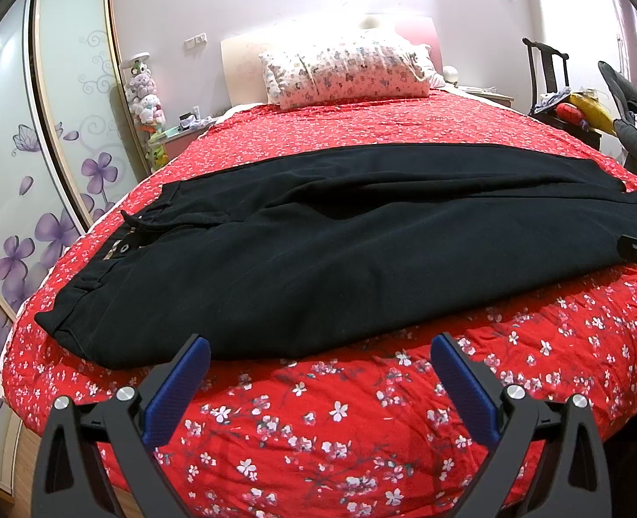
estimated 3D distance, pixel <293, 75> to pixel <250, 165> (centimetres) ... 83.6
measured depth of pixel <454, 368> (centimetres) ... 8.6
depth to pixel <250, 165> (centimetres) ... 46.3
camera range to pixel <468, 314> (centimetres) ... 15.1
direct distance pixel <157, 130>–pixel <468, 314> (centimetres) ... 218.3
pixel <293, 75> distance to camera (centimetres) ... 99.2
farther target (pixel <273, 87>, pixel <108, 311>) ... pixel <273, 87>
